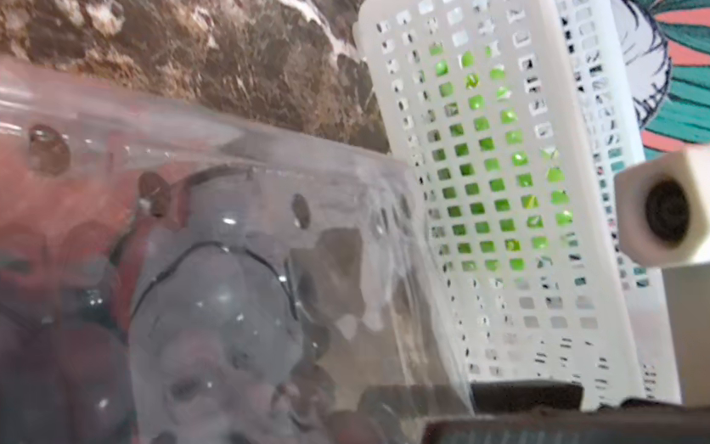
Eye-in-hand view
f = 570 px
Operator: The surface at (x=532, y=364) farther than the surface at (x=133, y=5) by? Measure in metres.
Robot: 0.15 m.
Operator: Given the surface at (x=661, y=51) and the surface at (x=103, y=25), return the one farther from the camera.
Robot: The surface at (x=661, y=51).
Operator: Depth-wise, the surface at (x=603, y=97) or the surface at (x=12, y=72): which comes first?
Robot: The surface at (x=12, y=72).
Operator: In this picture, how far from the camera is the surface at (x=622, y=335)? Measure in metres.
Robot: 0.31 m.
